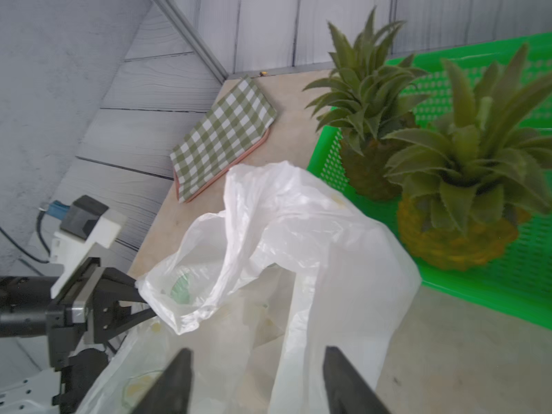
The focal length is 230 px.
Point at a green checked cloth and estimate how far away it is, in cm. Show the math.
Pixel: (240, 117)
Opposite edges: (177, 177), (264, 96)
Size in the image = sqrt((264 - 177)^2 + (177 - 96)^2) = 119 px
Physical size: about 30.7 cm
Distance from the camera = focal length * physical size / size in the image = 230 * 30.7 / 119 = 59.3 cm
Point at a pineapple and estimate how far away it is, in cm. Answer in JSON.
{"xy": [468, 171], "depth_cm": 15.5}
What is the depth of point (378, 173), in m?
0.283
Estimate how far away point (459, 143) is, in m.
0.145
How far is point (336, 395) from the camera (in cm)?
7.9
